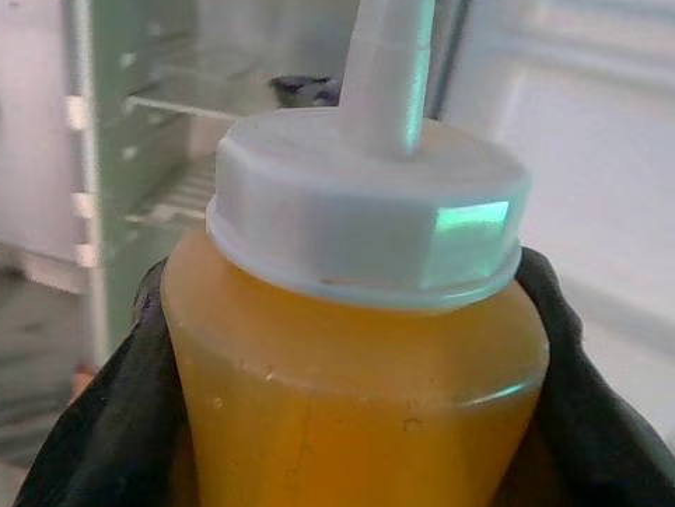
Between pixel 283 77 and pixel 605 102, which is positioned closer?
pixel 605 102

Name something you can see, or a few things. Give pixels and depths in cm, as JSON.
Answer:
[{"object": "orange squeeze bottle", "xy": [357, 402], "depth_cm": 5.5}]

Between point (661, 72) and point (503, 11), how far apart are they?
12.3 cm

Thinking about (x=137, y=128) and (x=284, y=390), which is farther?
(x=137, y=128)

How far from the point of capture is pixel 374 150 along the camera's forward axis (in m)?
0.062

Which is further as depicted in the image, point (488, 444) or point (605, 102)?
point (605, 102)

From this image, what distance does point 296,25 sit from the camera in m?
0.903

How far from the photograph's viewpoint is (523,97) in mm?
505

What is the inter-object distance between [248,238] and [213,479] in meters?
0.028

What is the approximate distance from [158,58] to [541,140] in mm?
564

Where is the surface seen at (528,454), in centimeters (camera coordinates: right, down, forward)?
(2.2, 2.3, 6.7)

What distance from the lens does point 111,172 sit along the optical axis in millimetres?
744

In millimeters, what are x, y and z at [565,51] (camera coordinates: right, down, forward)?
(180, -161, 467)

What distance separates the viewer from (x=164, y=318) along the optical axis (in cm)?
6.4

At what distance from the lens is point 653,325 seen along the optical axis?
1.636ft

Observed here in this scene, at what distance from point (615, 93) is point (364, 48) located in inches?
18.33

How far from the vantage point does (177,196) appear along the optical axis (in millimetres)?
864

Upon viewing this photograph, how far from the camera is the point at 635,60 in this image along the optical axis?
0.444 m
